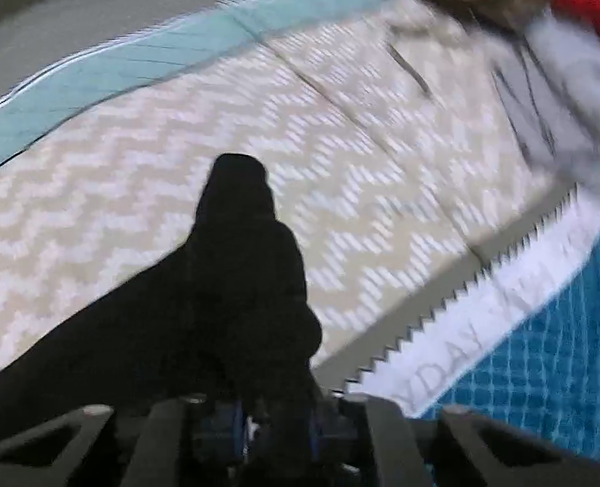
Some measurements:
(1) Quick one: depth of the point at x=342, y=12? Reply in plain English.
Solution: The estimated depth of the point at x=342, y=12 from the camera is 0.433 m.
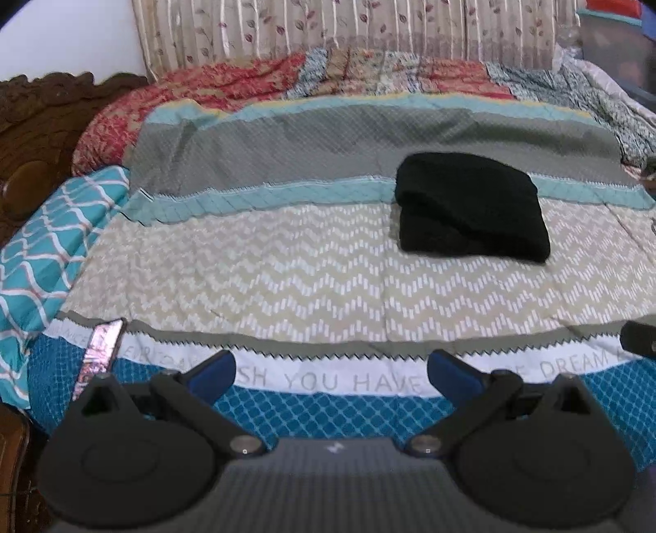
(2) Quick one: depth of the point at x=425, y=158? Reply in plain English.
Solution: The estimated depth of the point at x=425, y=158 from the camera is 0.445 m.
